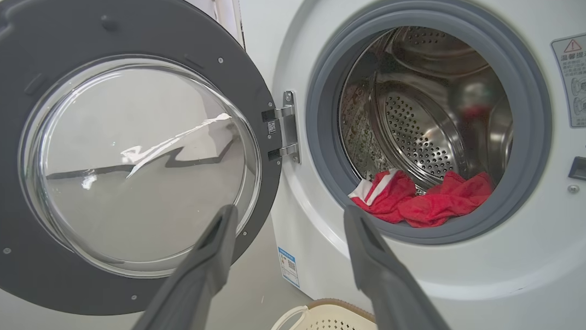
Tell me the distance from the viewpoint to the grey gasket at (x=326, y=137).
~52.5 cm

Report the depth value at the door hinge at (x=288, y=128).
~53.2 cm

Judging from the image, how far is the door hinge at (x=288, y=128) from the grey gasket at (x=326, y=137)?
~7.7 cm

